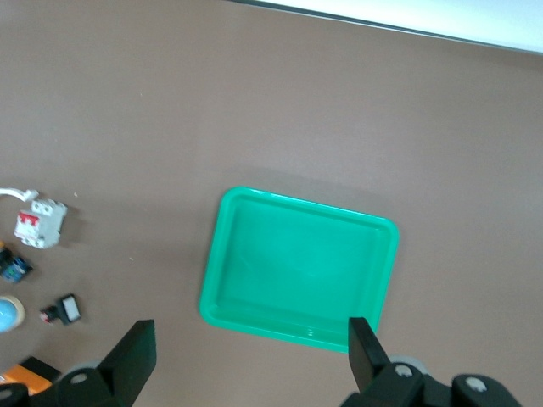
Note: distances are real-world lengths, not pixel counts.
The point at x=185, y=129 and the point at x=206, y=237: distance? 20.6 cm
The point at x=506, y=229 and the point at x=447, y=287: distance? 16.1 cm
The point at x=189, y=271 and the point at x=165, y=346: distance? 15.5 cm
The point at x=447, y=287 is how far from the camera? 63.4 cm
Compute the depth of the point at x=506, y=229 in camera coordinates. 62.9 cm
